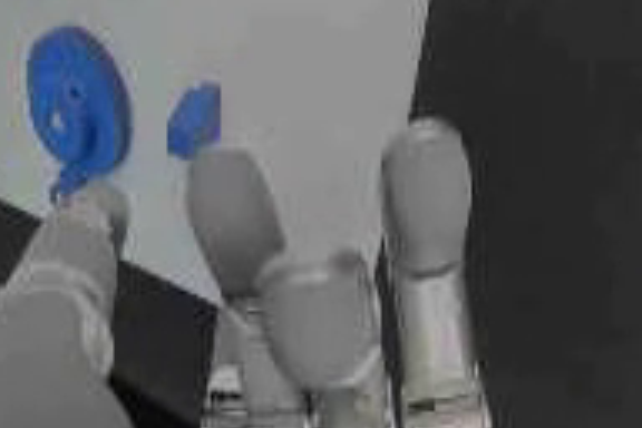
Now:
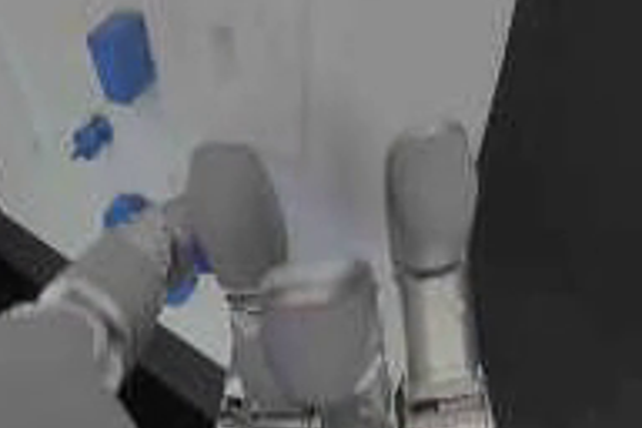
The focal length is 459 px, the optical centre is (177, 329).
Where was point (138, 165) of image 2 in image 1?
out of view
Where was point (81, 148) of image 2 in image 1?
out of view
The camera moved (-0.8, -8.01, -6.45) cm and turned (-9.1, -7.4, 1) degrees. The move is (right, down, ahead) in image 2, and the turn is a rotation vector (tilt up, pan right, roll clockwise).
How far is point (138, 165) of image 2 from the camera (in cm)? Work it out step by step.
Same point in image 1: out of view, so can't triangulate
Depth ~ 21.9 cm
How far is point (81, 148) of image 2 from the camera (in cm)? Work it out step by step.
Same point in image 1: out of view, so can't triangulate
Depth ~ 20.6 cm
